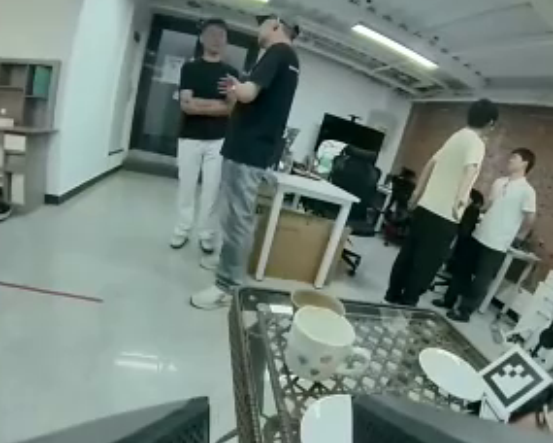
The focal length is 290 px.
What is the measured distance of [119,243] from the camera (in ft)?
6.934

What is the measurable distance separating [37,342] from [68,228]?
53.80 inches

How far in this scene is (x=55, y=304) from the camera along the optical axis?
1.275 m

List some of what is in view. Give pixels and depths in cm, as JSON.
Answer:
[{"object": "table", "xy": [317, 189], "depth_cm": 205.5}]

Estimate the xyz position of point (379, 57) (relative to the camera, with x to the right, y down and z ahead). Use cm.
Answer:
(157.8, -258.0, 419.9)

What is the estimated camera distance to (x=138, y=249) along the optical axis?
210.9cm

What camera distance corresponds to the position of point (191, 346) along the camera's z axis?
129.8cm

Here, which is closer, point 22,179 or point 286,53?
point 286,53

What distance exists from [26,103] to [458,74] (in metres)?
5.227

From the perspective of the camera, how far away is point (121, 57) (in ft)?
11.380

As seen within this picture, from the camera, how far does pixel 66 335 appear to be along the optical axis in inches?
43.87

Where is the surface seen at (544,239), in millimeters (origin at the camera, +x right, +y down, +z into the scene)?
(3016, 132, 2633)

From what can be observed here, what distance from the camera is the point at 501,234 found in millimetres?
2167

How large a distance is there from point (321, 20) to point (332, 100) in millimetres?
1480

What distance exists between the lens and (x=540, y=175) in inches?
111.78

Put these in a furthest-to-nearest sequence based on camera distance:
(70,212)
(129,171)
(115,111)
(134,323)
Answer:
(129,171)
(115,111)
(70,212)
(134,323)

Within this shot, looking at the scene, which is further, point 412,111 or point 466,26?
point 412,111

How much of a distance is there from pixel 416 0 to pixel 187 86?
2630 mm
